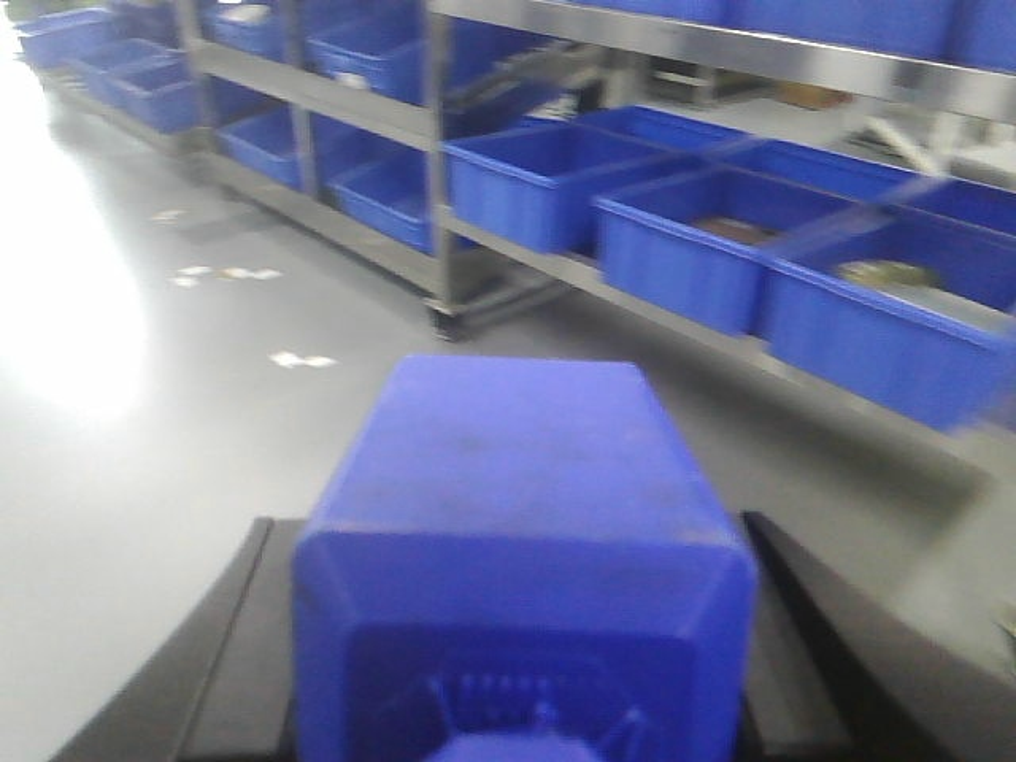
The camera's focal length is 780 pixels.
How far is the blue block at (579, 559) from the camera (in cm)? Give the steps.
Real size ≈ 4.6 cm
Opposite edges: (294, 559), (751, 559)
Size in pixels = 751 − 294 = 457 px
Depth = focal length × real size ÷ size in pixels = 780 × 4.6 ÷ 457 = 7.9 cm
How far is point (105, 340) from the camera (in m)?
2.137
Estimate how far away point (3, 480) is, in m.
1.608
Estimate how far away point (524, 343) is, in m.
2.146
